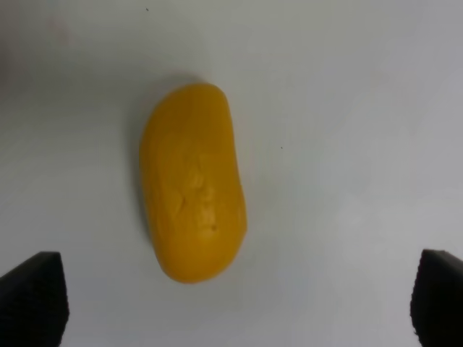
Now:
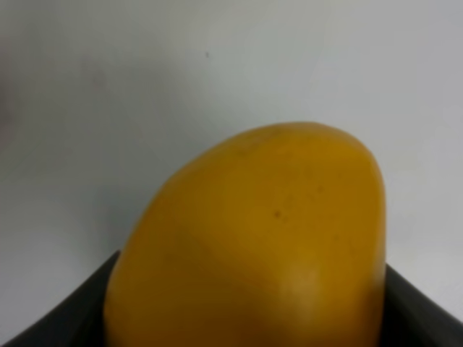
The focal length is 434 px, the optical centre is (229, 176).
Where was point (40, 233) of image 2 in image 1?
[29, 162]
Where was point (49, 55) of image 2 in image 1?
[21, 15]
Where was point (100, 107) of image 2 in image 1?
[67, 56]
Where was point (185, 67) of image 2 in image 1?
[134, 20]
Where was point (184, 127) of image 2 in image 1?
[137, 70]
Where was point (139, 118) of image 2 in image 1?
[100, 64]
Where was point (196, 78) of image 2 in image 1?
[143, 29]
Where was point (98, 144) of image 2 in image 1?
[68, 87]
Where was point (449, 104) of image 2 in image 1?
[342, 41]
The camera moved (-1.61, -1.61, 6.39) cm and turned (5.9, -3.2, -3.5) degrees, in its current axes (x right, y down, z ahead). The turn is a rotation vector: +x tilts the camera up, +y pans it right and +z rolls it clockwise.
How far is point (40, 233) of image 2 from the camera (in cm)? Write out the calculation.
Match in image 1: (29, 162)
Lens distortion: small
Without the rotation = (29, 162) rotated by (-5.9, 3.2, 3.5) degrees = (57, 195)
Parallax in y = 195 - 233 = -38 px
Pixels from centre = 195 - 176 = 19 px
Depth = (focal length * move down - pixels from centre * move ahead) / parallax = (434 * (-1.61) - 19 * 6.39) / (-38) = (-698.74 - 121.41) / (-38) = -820.15 / (-38) = 21.6 cm
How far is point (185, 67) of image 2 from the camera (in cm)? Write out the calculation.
Match in image 1: (134, 20)
Lens distortion: small
Without the rotation = (134, 20) rotated by (-5.9, 3.2, 3.5) degrees = (170, 66)
Parallax in x = 170 - 185 = -15 px
Pixels from centre = 170 - 229 = -59 px
Depth = (focal length * move right - pixels from centre * move ahead) / parallax = (434 * (-1.61) - (-59) * 6.39) / (-15) = (-698.74 - (-377.01)) / (-15) = -321.73 / (-15) = 21.4 cm
